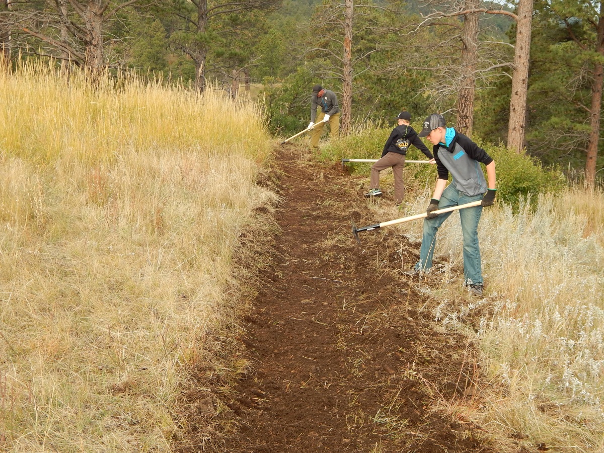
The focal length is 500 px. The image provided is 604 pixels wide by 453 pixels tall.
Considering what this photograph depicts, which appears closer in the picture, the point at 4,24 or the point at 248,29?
the point at 4,24

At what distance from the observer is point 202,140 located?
8703mm

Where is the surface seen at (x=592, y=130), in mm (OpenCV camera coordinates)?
(10269, -3393, 17609)

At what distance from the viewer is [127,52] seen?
15.9m

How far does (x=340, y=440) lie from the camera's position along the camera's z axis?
3.15 metres

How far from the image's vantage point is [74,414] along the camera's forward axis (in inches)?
111

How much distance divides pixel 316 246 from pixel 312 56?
71.6 ft

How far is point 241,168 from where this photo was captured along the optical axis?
8.06m

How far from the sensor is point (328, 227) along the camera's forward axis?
7109mm

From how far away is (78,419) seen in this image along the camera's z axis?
282 cm

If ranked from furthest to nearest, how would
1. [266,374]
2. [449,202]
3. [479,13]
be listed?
[479,13]
[449,202]
[266,374]

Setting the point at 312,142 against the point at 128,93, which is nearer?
the point at 128,93

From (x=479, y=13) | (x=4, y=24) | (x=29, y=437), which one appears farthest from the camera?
(x=479, y=13)

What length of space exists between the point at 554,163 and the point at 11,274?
2085 cm

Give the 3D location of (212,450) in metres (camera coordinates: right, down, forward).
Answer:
(-0.53, 1.33, 2.95)

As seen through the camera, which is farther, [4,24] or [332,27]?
[332,27]

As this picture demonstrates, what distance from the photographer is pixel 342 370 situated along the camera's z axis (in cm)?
385

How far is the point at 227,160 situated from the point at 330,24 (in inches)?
490

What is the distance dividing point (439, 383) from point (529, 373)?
2.12 feet

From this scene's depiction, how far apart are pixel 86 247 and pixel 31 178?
4.90ft

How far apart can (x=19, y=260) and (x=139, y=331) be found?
135cm

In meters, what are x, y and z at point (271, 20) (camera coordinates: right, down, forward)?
(-3.10, -21.01, 50.72)

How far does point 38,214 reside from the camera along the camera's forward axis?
4.88 meters
